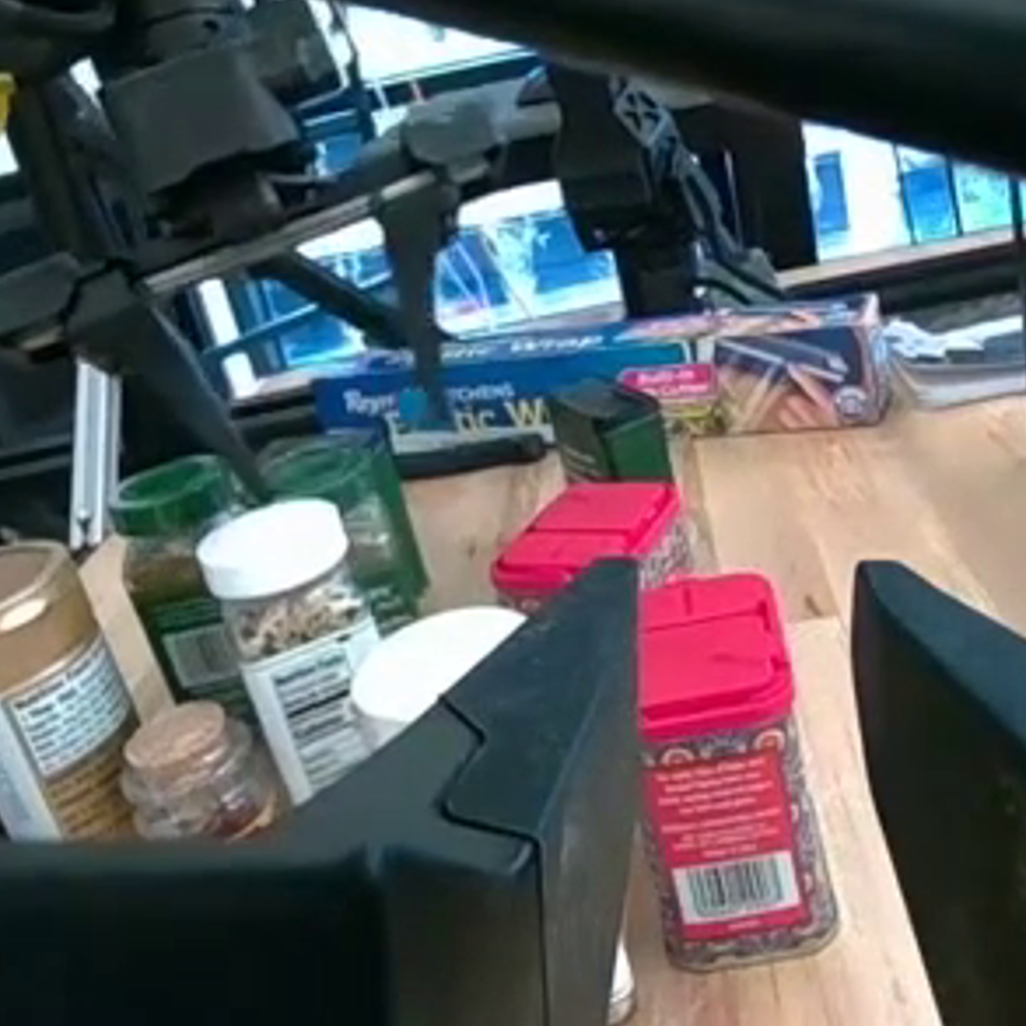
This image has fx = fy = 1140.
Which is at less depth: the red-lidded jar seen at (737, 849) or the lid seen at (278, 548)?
The red-lidded jar.
